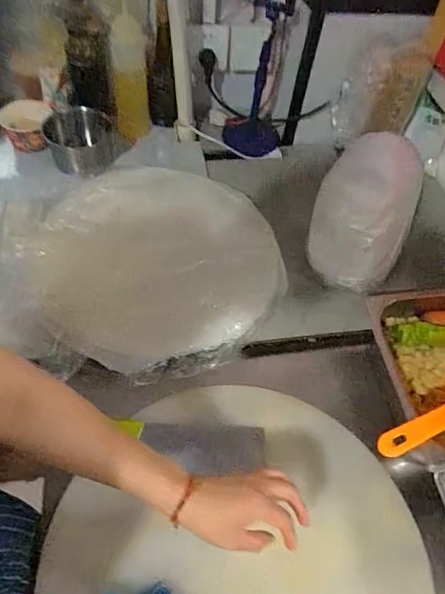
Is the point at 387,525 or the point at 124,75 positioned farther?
the point at 124,75

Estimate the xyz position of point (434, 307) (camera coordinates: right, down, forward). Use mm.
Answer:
(341, 17, 739)

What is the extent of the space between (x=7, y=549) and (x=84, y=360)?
0.253m

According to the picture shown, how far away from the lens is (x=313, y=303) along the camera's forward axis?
0.759 metres

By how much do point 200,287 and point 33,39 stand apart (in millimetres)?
614

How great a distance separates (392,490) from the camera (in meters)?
0.629

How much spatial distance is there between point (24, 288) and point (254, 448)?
0.399m

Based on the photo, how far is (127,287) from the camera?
67.7 centimetres

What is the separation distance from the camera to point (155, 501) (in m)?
0.456

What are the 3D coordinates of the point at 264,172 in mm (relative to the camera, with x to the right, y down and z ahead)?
(91, -268, 987)

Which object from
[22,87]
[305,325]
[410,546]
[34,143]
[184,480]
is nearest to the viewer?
[184,480]

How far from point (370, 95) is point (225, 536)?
0.781 meters

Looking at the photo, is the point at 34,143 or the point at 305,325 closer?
the point at 305,325

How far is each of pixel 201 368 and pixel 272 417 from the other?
127mm

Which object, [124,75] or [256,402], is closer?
[256,402]

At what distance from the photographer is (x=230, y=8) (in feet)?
2.946

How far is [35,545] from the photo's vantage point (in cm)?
53.7

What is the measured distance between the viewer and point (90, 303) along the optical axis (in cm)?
66.0

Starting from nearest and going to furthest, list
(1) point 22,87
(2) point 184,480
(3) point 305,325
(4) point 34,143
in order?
(2) point 184,480 → (3) point 305,325 → (4) point 34,143 → (1) point 22,87

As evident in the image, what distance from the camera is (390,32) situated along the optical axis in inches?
33.34

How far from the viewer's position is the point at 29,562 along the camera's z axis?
0.512 meters

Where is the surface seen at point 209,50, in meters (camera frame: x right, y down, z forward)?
(-0.027, -0.507, 0.944)

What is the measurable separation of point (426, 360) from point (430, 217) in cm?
42.7
